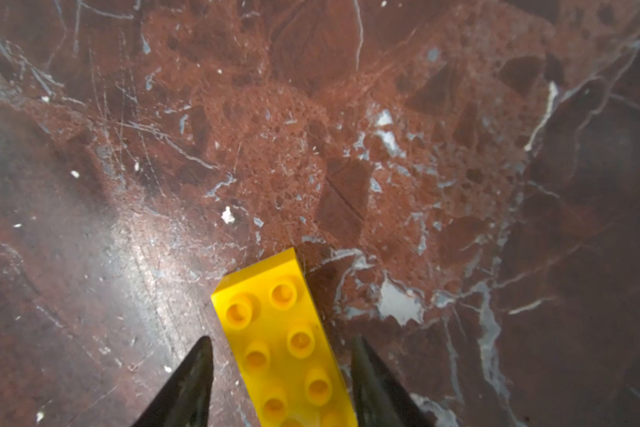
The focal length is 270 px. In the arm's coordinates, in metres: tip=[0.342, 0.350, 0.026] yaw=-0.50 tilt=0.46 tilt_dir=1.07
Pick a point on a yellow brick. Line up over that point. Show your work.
Yellow brick: at (263, 305)
Going straight down, the gripper lands at: (282, 347)
Error right in the image ≈ -0.007 m
Error up in the image ≈ 0.015 m
Image right, in the arm's axes = (cos(yaw), sin(yaw)) = (cos(-0.50), sin(-0.50)) = (0.878, -0.479)
Image up, in the arm's axes = (-sin(yaw), cos(yaw)) = (0.479, 0.878)
Move = error right × image right + error up × image up = -0.007 × (0.878, -0.479) + 0.015 × (0.479, 0.878) = (0.001, 0.017) m
New position = tip + move = (0.342, 0.350) + (0.001, 0.017) = (0.343, 0.367) m
Length of the move = √(0.001² + 0.017²) = 0.017 m
Lined up before the move (within 0.02 m)? 0.017 < 0.02, so yes
